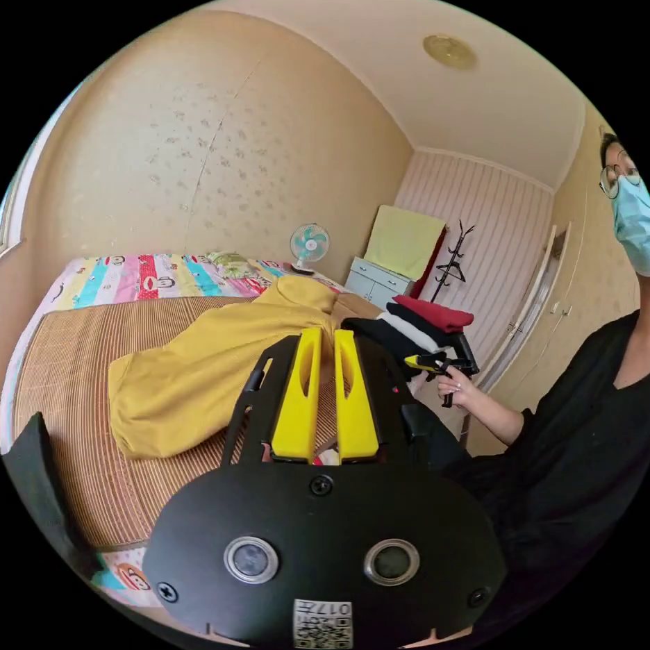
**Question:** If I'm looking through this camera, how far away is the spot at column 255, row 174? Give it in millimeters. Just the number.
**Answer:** 1366

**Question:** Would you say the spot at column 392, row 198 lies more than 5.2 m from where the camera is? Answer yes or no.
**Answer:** No

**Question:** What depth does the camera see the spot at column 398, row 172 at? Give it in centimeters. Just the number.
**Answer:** 246.5

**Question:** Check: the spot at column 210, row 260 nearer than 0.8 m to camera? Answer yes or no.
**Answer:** No

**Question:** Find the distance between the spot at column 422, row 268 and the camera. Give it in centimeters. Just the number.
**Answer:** 227.5

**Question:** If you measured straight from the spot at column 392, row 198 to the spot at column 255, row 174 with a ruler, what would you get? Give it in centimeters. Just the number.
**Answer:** 224.3

